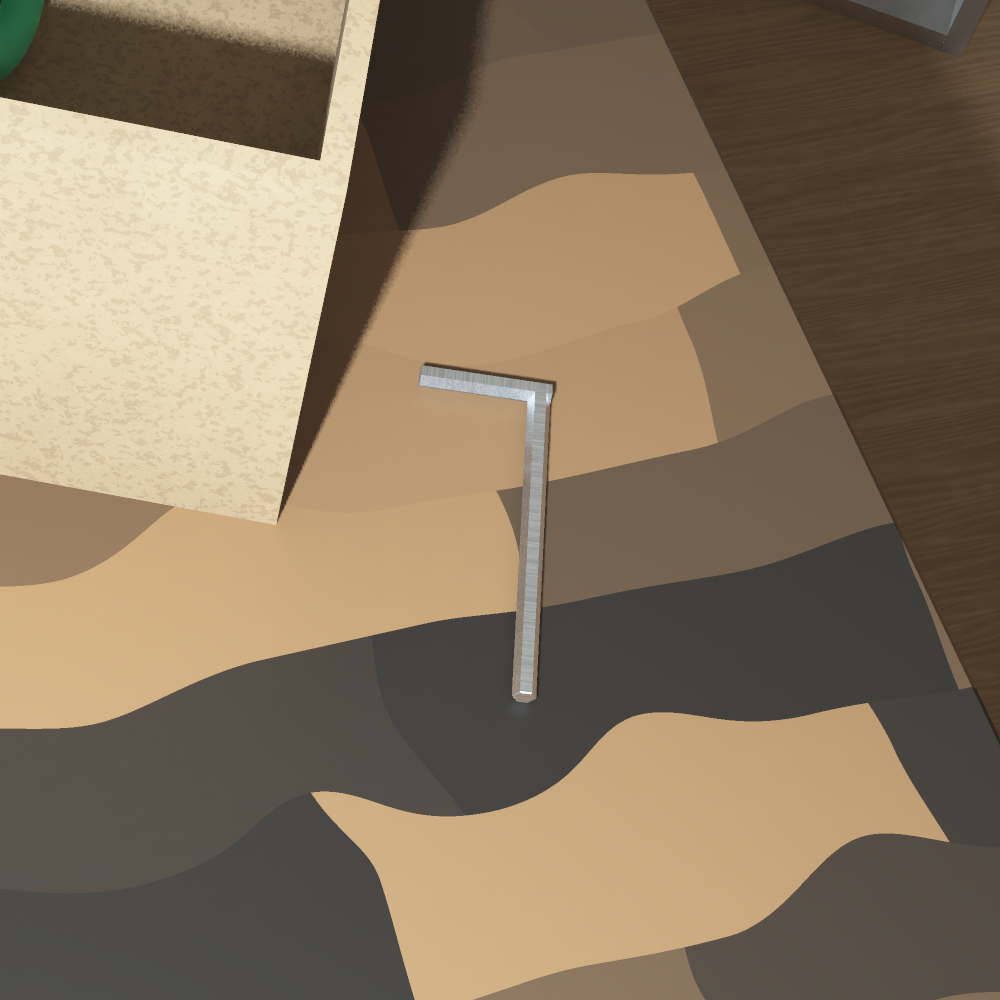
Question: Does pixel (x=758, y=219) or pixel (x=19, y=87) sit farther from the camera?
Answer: Looks like pixel (x=758, y=219).

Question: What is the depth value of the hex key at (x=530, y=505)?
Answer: Close to 58.2cm.

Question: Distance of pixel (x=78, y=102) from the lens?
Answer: Maybe 62.2cm.

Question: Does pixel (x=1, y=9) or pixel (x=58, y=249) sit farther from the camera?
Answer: It would be pixel (x=1, y=9).

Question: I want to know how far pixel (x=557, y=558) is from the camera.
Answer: Its depth is about 58.2cm.

